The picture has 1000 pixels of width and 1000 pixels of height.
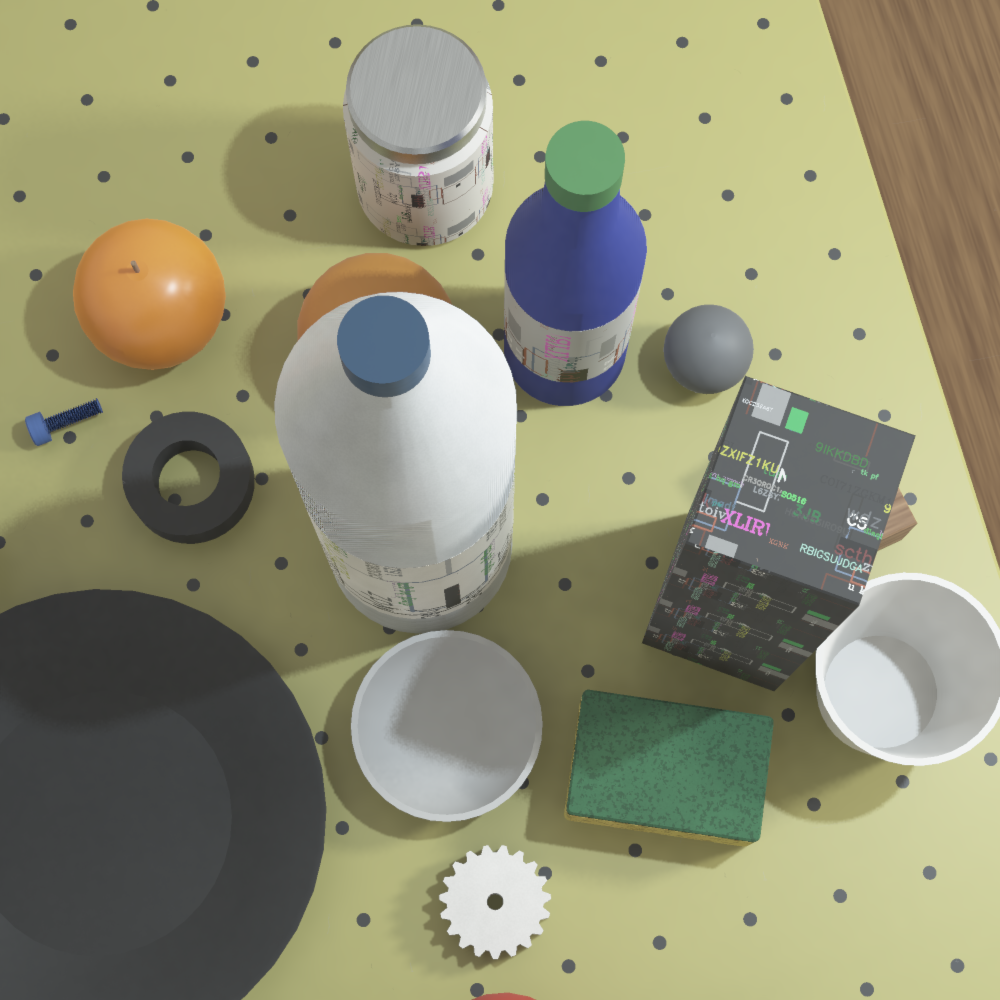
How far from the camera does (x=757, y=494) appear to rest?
2.335ft

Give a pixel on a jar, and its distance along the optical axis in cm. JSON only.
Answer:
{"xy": [420, 134], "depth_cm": 86.4}

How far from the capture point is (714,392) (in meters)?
0.934

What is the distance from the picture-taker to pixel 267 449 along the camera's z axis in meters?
0.948

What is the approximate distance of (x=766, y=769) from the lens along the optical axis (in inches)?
34.39

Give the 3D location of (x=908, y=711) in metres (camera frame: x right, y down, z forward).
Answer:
(0.191, 0.099, 0.914)

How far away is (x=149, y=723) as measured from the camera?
913 mm

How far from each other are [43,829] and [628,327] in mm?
353

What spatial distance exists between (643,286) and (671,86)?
0.108m

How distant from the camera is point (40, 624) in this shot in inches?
35.78

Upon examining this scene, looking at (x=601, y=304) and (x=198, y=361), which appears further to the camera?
(x=198, y=361)

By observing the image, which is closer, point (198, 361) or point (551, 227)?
point (551, 227)

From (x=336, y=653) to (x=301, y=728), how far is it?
0.151 ft

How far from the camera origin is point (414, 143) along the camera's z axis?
0.863m

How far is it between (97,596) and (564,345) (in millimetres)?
247

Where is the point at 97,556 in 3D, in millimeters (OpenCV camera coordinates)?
(-192, 27, 935)

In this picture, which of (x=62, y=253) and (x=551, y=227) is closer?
(x=551, y=227)

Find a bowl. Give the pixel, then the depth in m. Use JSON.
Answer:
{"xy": [446, 725], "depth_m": 0.913}

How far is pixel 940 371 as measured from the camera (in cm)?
166.4
